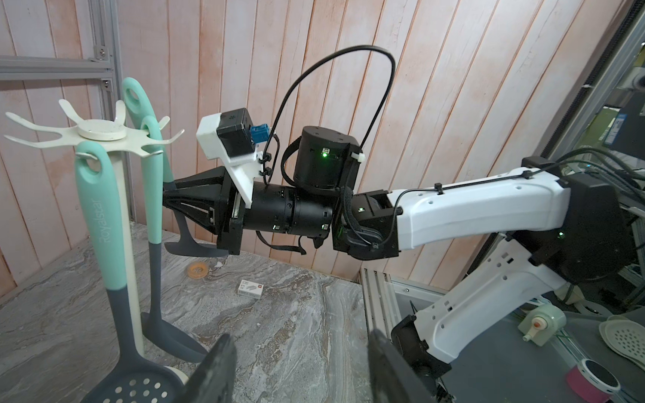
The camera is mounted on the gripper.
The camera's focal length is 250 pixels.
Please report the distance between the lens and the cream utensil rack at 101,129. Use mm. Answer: 161 mm
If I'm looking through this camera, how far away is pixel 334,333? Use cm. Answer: 55.8 cm
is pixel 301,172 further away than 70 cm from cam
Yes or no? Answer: no
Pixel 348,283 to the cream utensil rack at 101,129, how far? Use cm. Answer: 64.0 cm
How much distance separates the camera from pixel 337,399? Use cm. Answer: 44.8 cm
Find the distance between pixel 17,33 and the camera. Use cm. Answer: 38.4 cm
